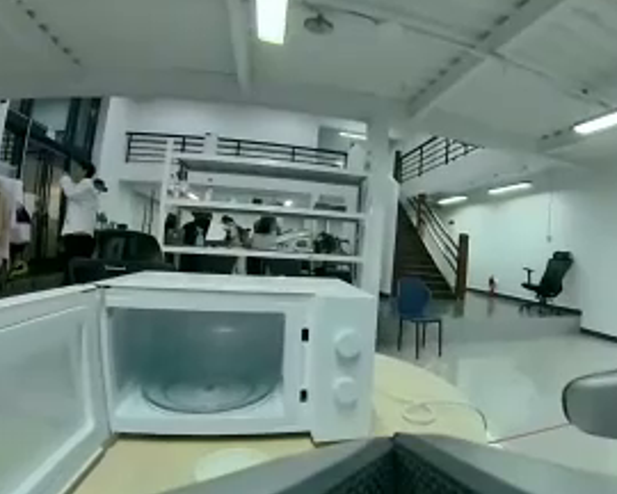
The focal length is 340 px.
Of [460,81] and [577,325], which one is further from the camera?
[577,325]

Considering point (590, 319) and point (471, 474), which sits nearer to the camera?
point (471, 474)

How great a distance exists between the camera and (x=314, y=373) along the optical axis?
1.740 ft

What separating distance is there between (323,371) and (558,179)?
18.700 ft

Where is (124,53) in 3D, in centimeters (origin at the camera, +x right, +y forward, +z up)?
(-189.3, 318.6, 190.1)

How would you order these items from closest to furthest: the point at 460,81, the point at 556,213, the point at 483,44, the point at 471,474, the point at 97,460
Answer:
1. the point at 471,474
2. the point at 97,460
3. the point at 483,44
4. the point at 460,81
5. the point at 556,213

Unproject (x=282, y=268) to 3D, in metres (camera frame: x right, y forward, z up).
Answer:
(-0.290, 3.825, -0.236)

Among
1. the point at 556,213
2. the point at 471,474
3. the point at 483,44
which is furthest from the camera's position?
the point at 556,213

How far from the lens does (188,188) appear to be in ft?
10.966

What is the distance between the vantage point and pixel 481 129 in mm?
3909

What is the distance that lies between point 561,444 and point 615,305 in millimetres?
3513

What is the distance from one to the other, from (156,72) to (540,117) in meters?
4.404

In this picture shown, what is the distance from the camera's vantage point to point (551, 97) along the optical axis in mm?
2906

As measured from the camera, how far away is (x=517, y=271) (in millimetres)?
4874

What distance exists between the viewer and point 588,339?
12.280ft

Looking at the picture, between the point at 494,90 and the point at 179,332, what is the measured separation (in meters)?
3.672

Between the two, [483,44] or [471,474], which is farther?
[483,44]

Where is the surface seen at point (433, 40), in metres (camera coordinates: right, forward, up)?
(0.960, 2.532, 1.753)

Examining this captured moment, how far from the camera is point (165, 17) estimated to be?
2592 mm

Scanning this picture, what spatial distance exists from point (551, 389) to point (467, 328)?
5.554ft

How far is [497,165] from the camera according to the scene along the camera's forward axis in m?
4.882

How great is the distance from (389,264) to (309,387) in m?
4.747

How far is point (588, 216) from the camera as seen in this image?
404.6 centimetres
